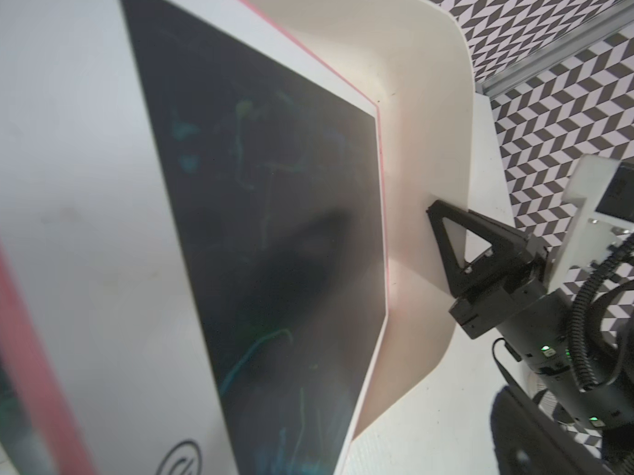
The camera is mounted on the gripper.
1. What is the true 3D distance from the tablet at (259, 211) to point (516, 220) (cm)? Round it. Tell me briefly.
Roughly 79 cm.
2. How far into the scene is the tablet at (259, 211), counting from the camera (cm)? Round it. Tell me briefly.
10 cm.
3. Camera-to-point (168, 217) range (cm)? Round it. Tell me briefly.
Close to 6 cm.
4. How far would I have to move to get from point (175, 393) to point (542, 290) in a straight line (cm)? Round it. Tell me briefly.
About 24 cm, straight-line.
5. How much distance lies between point (546, 79) and point (168, 217), point to point (cm)? Round it. Tell me briefly.
That's roughly 81 cm.
